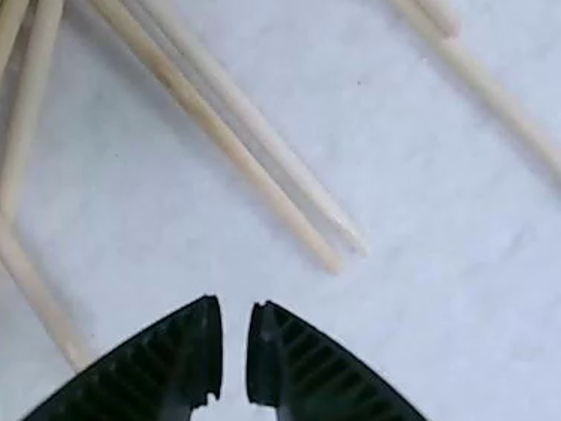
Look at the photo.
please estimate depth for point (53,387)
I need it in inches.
6.9 in
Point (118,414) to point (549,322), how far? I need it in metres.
0.146 m
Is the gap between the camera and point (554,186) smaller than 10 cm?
no
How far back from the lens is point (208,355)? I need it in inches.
5.0 in
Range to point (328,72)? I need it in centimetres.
18.4 cm
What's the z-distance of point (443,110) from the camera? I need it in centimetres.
19.1 cm
